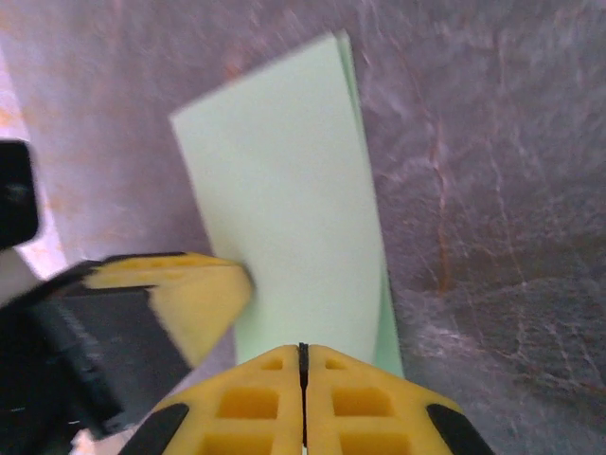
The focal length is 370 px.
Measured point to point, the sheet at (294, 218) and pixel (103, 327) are 3 inches apart.
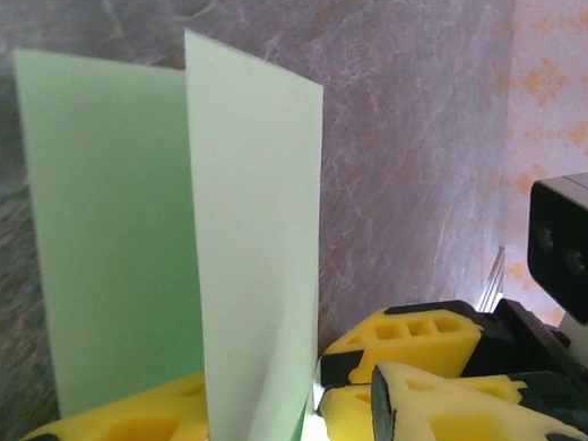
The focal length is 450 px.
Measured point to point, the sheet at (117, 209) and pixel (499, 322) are 6 inches apart.
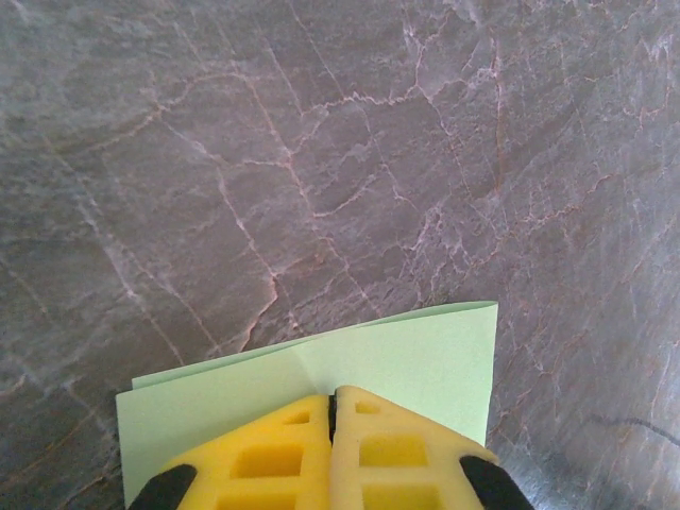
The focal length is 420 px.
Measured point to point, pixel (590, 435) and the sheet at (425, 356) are 5 inches apart.
